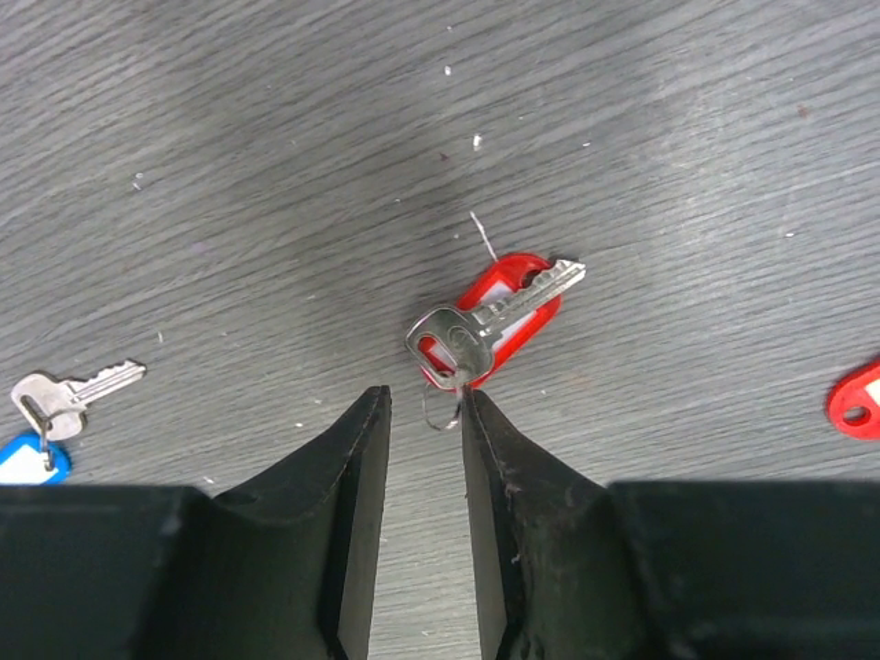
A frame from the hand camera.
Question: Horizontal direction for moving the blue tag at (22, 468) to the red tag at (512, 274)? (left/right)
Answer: right

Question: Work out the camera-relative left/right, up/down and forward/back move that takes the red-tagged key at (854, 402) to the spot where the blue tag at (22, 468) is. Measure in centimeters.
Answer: left 26.2, down 3.0 and forward 4.7

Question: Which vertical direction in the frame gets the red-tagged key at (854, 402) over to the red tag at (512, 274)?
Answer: up

